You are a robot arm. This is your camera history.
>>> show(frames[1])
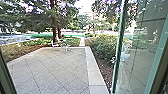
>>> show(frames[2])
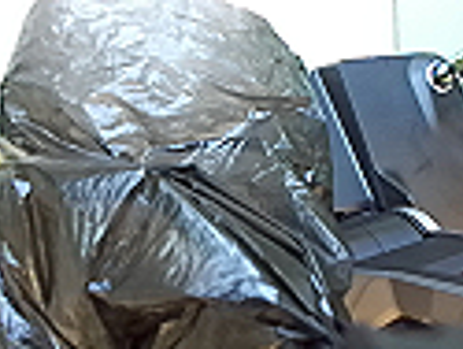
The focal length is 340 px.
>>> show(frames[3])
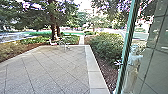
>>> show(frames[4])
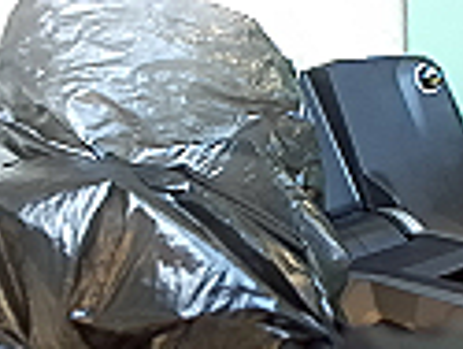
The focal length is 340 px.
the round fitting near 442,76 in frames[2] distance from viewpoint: 552 mm
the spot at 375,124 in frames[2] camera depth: 518 mm
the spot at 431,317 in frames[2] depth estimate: 242 mm
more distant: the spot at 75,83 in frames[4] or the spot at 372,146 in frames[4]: the spot at 372,146 in frames[4]
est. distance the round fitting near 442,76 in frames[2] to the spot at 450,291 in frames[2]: 457 mm
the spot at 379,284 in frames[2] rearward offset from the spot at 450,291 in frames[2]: 48 mm
